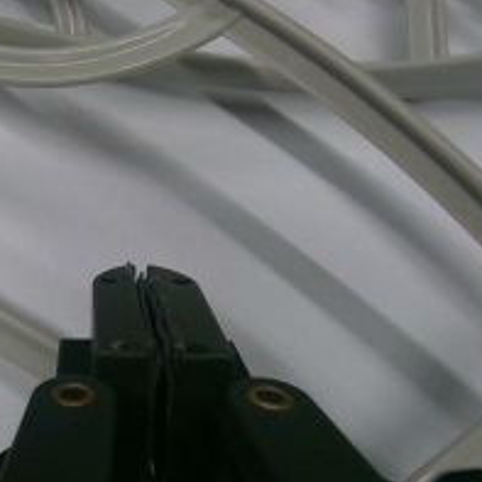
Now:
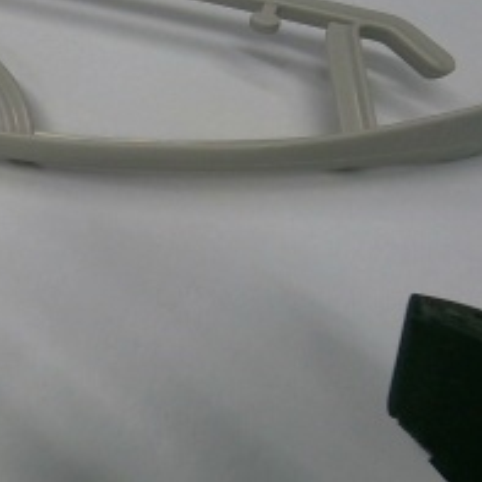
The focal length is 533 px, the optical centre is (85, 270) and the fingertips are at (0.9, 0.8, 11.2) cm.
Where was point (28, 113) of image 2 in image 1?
[82, 15]
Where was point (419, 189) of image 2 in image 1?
[480, 126]
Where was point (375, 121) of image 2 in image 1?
[447, 50]
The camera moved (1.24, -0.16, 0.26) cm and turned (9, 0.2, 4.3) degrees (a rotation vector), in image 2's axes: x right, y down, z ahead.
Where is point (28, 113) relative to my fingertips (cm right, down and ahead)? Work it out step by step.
Match in image 1: (82, 15)
Lens distortion: small
With the camera's turn undone = (82, 15) rotated by (-9, -0.2, -4.3) degrees = (65, 112)
Disparity in x = 65 - 28 = 37 px
Pixels from centre = 65 - 85 = -20 px
Depth = (focal length · move right - pixels from centre · move ahead) / disparity = (533 · 1.24 - (-20) · 0.26) / 37 = (660.92 - (-5.2)) / 37 = 666.12 / 37 = 18.0 cm
Right of the camera = (x - centre x) · depth / focal length = (28 - 85) · 18.0 / 533 = -1.9 cm
Down from the camera = (y - centre y) · depth / focal length = (113 - 270) · 18.0 / 533 = -5.3 cm
Offset = (right, down, depth) - fingertips = (-1.9, -5.3, 18.0) - (0.9, 0.8, 11.2) = (-2.8, -6.1, 6.8) cm
Between the fingers? no
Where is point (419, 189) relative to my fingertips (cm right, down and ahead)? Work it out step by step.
Match in image 1: (480, 126)
Lens distortion: small
With the camera's turn undone = (480, 126) rotated by (-9, -0.2, -4.3) degrees = (456, 185)
Disparity in x = 456 - 419 = 37 px
Pixels from centre = 456 - 85 = 371 px
Depth = (focal length · move right - pixels from centre · move ahead) / disparity = (533 · 1.24 - 371 · 0.26) / 37 = (660.92 - 96.46) / 37 = 564.46 / 37 = 15.3 cm
Right of the camera = (x - centre x) · depth / focal length = (419 - 85) · 15.3 / 533 = 9.6 cm
Down from the camera = (y - centre y) · depth / focal length = (189 - 270) · 15.3 / 533 = -2.3 cm
Offset = (right, down, depth) - fingertips = (9.6, -2.3, 15.3) - (0.9, 0.8, 11.2) = (8.7, -3.1, 4.1) cm
Between the fingers? no
